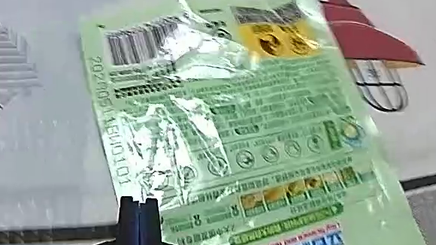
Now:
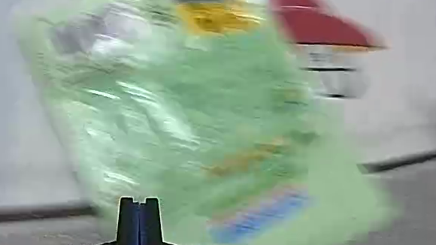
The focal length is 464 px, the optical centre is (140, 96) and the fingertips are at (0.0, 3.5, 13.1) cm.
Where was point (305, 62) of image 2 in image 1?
[354, 80]
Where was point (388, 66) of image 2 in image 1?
[424, 82]
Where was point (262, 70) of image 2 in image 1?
[316, 89]
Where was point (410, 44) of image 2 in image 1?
out of view
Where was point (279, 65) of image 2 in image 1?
[331, 84]
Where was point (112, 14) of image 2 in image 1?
[171, 27]
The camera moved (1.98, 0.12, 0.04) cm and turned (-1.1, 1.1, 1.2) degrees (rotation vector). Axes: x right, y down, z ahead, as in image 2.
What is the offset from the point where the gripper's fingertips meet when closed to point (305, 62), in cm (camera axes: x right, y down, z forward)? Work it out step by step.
In image 1: (354, 80)
Lens distortion: too large to triangulate
Depth by eye ≈ 19.0 cm
Right of the camera ≈ 7.1 cm
Down from the camera ≈ -1.5 cm
From the fingertips = (right, down, depth) - fingertips = (7.1, -1.5, 19.0) - (0.0, 3.5, 13.1) = (7.1, -5.0, 5.9) cm
If I closed now, would that point be between the fingertips? no
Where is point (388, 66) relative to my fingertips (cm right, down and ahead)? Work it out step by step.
In image 1: (424, 82)
Lens distortion: too large to triangulate
Depth by eye ≈ 20.4 cm
Right of the camera ≈ 12.2 cm
Down from the camera ≈ -1.5 cm
From the fingertips = (right, down, depth) - fingertips = (12.2, -1.5, 20.4) - (0.0, 3.5, 13.1) = (12.2, -5.0, 7.3) cm
If I closed now, would that point be between the fingertips? no
